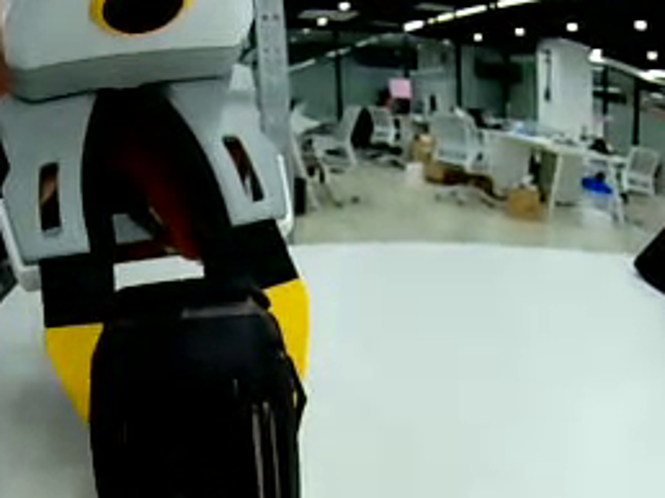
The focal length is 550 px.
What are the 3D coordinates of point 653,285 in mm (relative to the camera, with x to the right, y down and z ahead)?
(309, 10, 464)

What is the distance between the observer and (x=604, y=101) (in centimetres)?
544.9

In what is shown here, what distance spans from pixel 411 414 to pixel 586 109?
611.8 centimetres

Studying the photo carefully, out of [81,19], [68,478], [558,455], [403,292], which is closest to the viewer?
[81,19]

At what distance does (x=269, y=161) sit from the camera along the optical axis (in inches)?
7.59

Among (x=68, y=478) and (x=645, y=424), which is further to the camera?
(x=645, y=424)

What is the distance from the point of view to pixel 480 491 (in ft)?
0.61

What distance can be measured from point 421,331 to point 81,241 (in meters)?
0.22

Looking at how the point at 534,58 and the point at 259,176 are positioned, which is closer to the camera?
the point at 259,176

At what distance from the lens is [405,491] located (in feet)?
0.61

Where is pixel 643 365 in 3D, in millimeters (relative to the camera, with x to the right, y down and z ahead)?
(197, 55, 298)

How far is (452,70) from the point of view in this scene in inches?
235.34

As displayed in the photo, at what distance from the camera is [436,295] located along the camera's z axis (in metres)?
0.39

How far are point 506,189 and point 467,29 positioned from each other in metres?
2.50

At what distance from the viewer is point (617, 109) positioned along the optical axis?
539.1cm

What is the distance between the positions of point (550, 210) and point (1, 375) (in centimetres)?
441.9

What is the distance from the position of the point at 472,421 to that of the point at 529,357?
8.5 centimetres

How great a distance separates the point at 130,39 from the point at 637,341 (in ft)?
1.13

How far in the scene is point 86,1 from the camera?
0.421 feet

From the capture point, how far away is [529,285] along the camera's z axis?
43.0 cm

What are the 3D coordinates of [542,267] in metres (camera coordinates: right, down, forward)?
(0.194, 0.006, 0.482)

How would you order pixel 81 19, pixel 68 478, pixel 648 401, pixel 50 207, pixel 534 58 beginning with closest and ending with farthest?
1. pixel 81 19
2. pixel 50 207
3. pixel 68 478
4. pixel 648 401
5. pixel 534 58

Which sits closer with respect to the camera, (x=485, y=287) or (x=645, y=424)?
(x=645, y=424)
